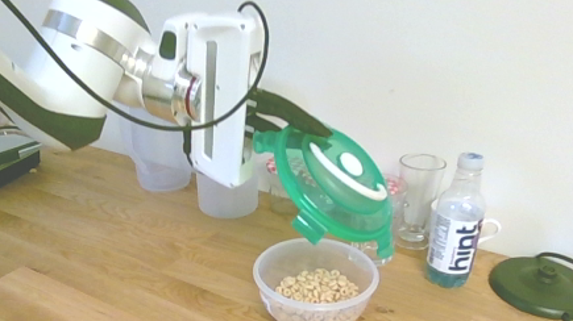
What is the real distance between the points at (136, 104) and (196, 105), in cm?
8.9
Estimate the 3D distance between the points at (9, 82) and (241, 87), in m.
0.227
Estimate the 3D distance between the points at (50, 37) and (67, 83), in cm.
5.0
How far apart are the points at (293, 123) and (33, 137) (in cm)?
27.8
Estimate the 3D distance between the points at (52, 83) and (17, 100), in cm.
6.2
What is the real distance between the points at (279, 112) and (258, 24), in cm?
9.3
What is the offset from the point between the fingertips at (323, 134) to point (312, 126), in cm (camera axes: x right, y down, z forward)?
-1.2, -0.6, -1.1
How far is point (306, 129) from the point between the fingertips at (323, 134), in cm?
2.0
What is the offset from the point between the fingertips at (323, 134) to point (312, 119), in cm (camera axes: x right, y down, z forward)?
-1.1, -1.7, 0.2
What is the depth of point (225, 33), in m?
0.534
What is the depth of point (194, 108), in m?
0.597
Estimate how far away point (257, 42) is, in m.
0.551
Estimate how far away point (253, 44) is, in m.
0.544
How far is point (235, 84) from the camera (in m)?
0.560
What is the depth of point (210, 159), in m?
0.637
